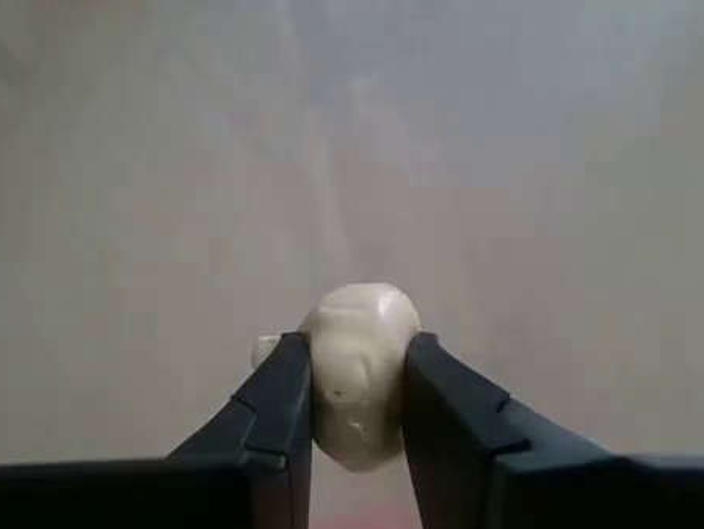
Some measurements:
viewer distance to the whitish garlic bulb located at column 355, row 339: 9.4 centimetres
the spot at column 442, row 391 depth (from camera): 7.9 centimetres
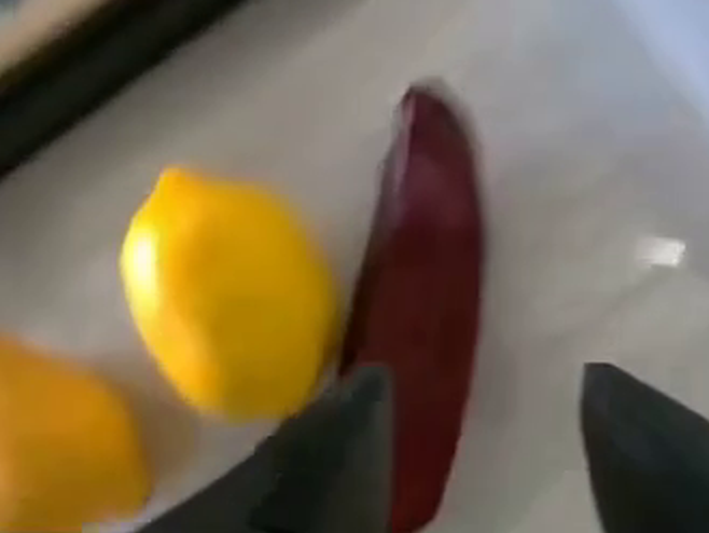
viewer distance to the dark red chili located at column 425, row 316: 18.5 centimetres
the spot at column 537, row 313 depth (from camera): 21.1 centimetres
